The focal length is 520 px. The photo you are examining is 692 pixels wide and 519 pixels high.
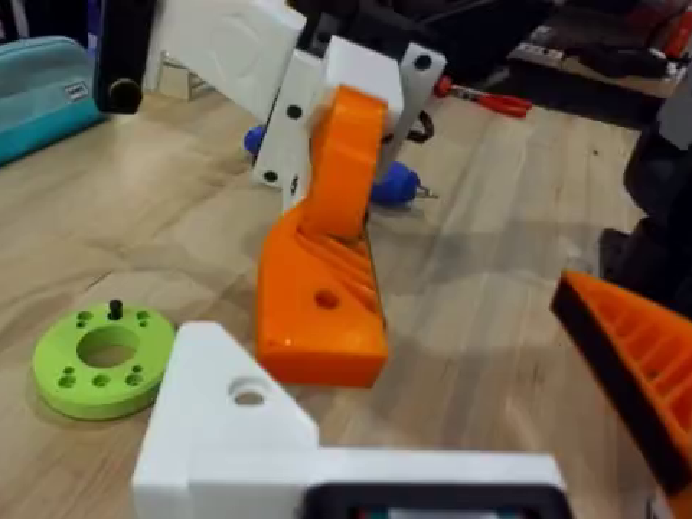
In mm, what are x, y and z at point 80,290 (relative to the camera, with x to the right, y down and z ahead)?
(-208, 24, 399)

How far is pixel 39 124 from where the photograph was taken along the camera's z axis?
56.2 cm

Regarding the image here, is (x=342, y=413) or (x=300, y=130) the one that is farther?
(x=342, y=413)

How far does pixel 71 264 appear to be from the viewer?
0.423m

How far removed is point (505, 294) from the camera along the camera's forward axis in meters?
0.477

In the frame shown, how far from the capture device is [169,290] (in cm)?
41.5

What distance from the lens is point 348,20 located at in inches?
9.40

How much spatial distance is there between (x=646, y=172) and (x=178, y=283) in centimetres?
37.5

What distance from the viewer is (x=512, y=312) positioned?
46.0 centimetres

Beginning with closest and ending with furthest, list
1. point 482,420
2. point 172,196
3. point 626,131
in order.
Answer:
point 482,420 < point 172,196 < point 626,131

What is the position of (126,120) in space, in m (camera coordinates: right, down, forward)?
(-0.280, -0.177, 0.655)

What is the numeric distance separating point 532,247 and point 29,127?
0.549 m

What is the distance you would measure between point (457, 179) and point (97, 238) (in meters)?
0.416

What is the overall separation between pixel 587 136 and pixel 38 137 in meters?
0.764

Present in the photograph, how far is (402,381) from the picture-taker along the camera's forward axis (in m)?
0.377

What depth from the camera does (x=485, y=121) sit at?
0.830 meters

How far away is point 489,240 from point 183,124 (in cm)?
40.7

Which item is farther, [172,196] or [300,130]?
[172,196]

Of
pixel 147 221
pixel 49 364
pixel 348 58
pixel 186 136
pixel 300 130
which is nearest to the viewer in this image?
pixel 348 58

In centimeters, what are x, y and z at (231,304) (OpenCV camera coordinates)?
(-9.1, 3.6, 41.2)

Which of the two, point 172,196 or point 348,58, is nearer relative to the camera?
point 348,58

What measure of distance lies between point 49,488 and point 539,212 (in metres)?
0.540

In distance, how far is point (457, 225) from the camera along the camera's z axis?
22.19 inches
